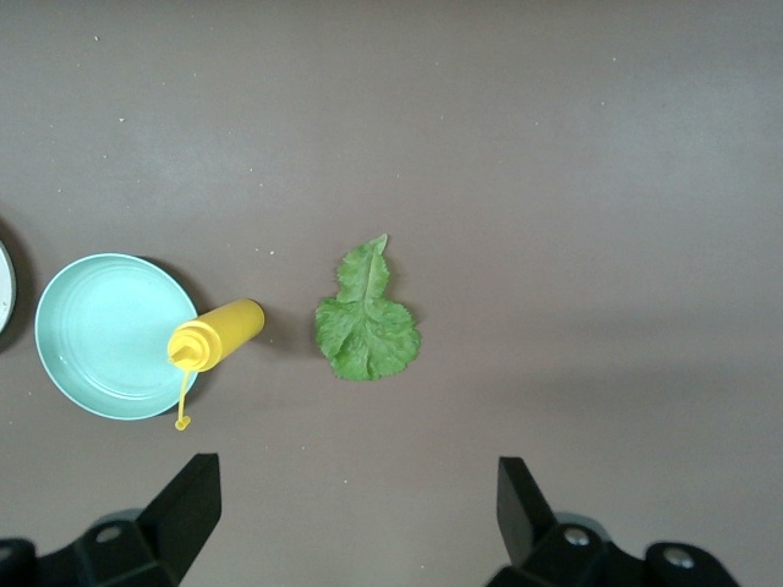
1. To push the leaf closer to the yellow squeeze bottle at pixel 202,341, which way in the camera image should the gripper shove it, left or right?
left
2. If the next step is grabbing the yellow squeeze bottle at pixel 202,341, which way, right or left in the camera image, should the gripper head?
left
